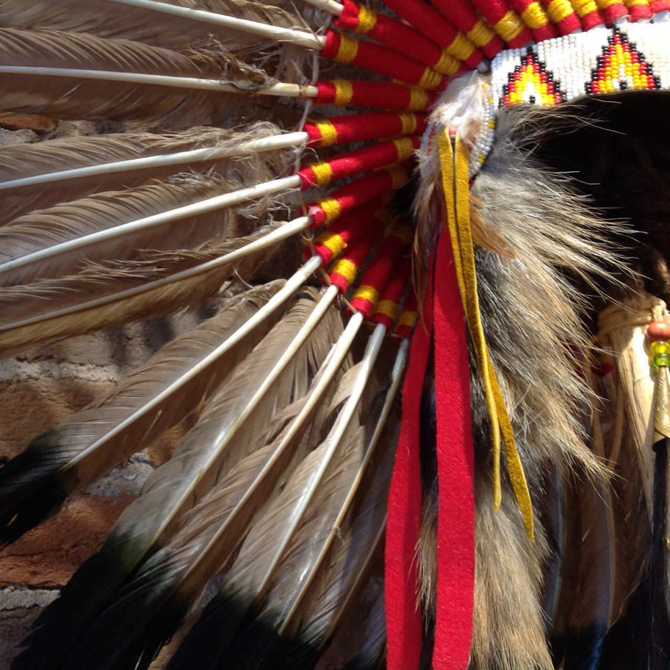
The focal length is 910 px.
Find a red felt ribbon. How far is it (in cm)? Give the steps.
Position in the image: (453, 471)
Edge pixels: (446, 234), (456, 669)
Size in the image = sqrt((456 - 446)**2 + (669 - 234)**2) = 435 px
True size ~ 21.0 cm
Distance = focal length * true size / size in the image = 910 * 21.0 / 435 = 43.9 cm
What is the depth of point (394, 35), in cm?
46.6
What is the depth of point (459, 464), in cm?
44.0
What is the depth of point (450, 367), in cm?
44.4
